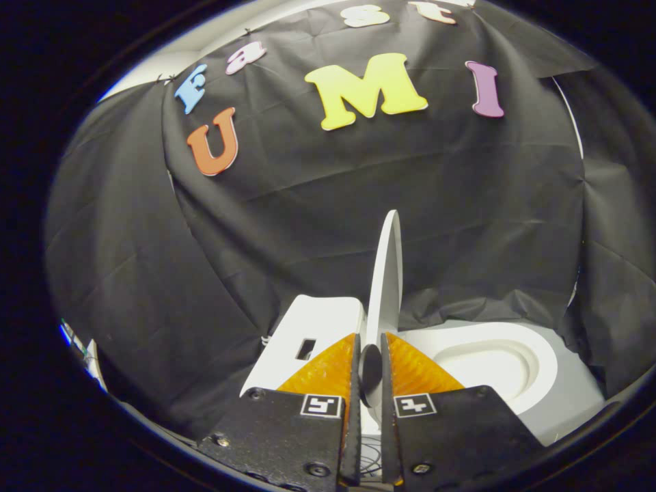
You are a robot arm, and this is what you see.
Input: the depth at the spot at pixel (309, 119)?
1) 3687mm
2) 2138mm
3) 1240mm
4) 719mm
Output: 4)
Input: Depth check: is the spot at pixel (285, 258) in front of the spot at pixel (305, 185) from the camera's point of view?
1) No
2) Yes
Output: 1)
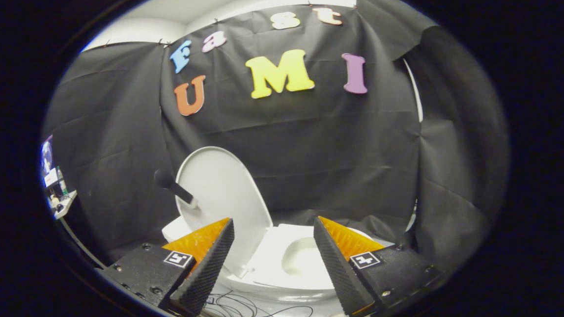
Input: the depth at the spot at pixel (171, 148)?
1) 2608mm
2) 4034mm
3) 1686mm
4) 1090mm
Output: 4)
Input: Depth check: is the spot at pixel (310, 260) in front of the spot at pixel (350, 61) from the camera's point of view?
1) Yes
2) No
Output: 1)
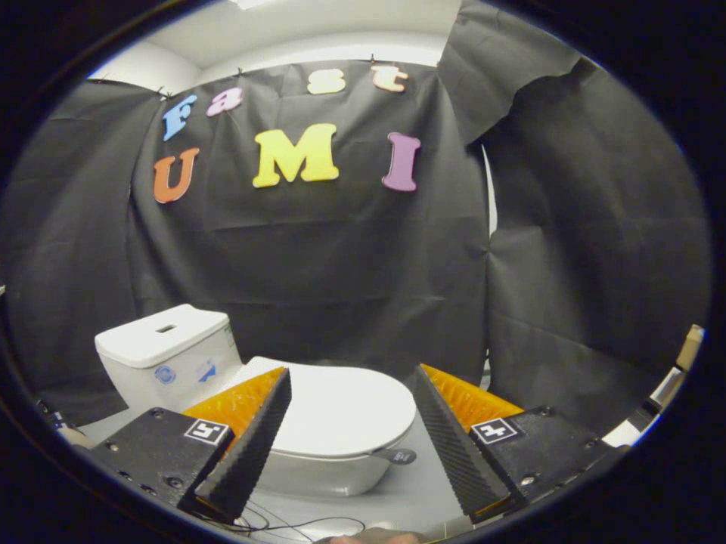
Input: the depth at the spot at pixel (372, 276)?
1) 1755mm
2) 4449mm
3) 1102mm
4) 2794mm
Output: 3)
